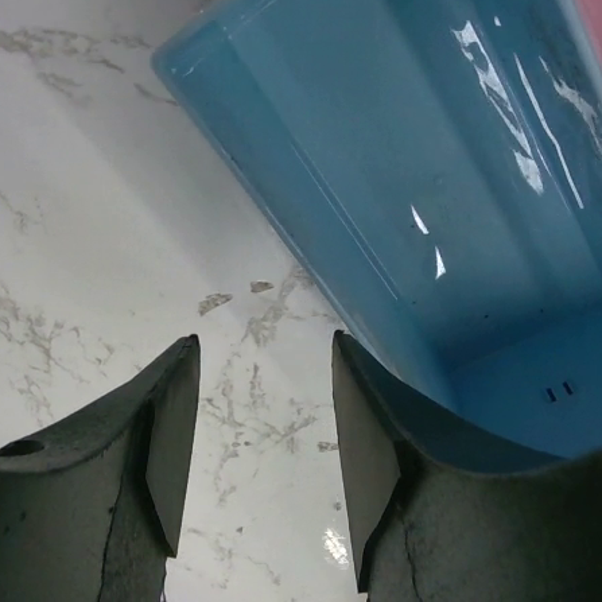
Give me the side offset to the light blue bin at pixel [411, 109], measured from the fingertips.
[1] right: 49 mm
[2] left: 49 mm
1
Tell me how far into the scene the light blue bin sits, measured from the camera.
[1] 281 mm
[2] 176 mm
2
